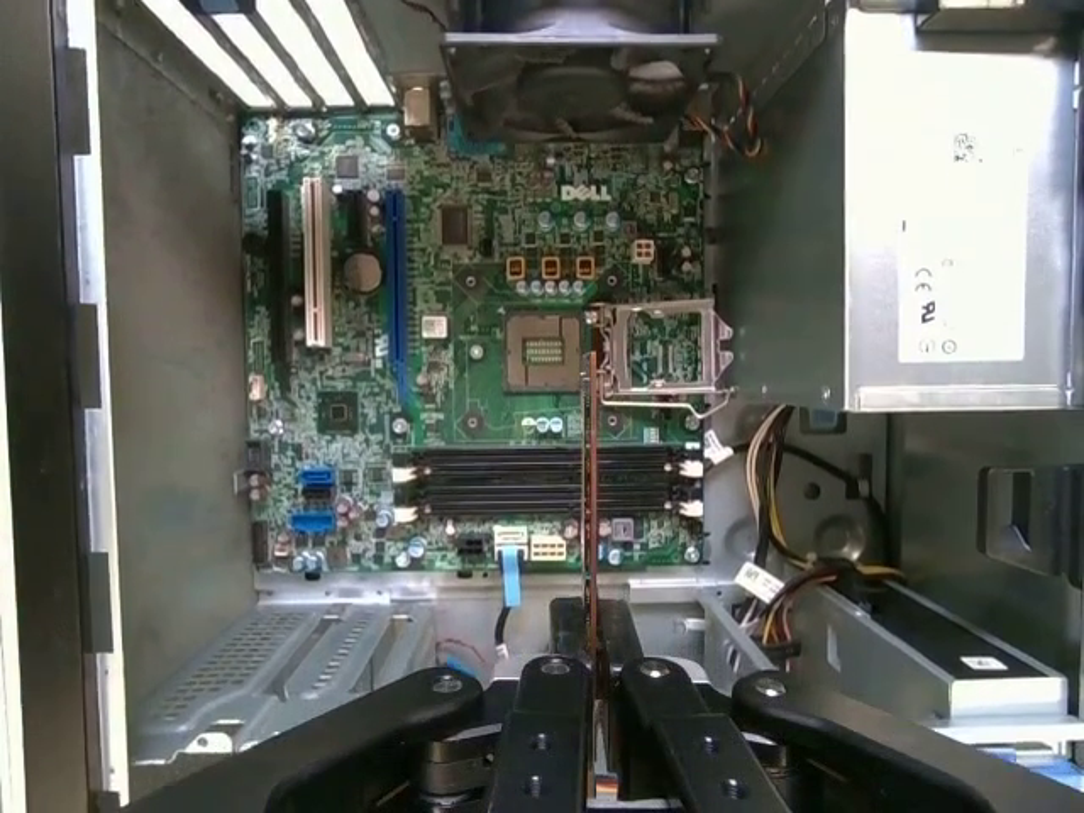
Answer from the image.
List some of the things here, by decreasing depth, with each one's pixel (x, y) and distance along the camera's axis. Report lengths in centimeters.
green computer motherboard: [444, 398]; 35.8 cm
black cooling fan: [519, 70]; 23.2 cm

